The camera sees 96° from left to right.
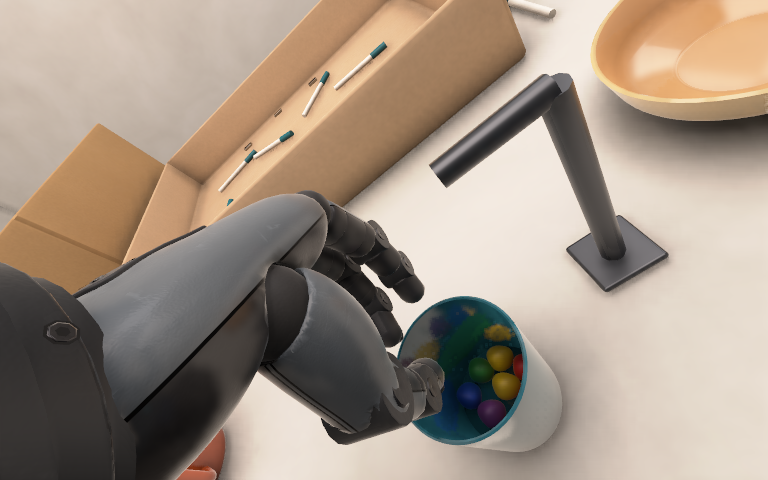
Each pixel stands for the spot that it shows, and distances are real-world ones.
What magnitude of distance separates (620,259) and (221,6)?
228.6 cm

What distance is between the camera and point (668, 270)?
0.219 meters

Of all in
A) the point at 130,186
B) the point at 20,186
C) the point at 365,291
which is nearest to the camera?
the point at 365,291

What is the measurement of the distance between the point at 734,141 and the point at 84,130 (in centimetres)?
278.1

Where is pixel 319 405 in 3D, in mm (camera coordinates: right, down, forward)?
(-17, 44, 93)

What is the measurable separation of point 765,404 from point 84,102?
274.8 cm

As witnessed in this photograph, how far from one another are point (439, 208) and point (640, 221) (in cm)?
17.7

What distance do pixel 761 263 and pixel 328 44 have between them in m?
0.869

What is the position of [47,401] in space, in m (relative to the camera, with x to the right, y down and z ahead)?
(-0.040, 0.019, 0.042)

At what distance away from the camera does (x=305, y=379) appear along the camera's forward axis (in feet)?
0.285

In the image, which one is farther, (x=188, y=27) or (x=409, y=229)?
(x=188, y=27)

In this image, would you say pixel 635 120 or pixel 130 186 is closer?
pixel 635 120

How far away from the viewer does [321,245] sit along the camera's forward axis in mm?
118

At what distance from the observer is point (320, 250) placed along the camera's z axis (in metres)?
0.119

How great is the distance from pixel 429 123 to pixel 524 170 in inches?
6.07

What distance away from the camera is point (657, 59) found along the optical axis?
0.944 ft

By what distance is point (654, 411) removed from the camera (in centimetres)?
19.0

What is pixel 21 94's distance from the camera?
1.885 meters

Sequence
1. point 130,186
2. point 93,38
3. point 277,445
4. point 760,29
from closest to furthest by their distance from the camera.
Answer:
1. point 760,29
2. point 277,445
3. point 130,186
4. point 93,38

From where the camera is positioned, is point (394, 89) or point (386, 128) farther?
point (386, 128)

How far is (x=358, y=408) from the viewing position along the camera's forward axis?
96 millimetres

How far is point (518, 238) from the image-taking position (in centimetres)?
29.5

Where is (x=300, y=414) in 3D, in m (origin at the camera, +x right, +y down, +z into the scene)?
(-0.082, 0.171, 0.342)
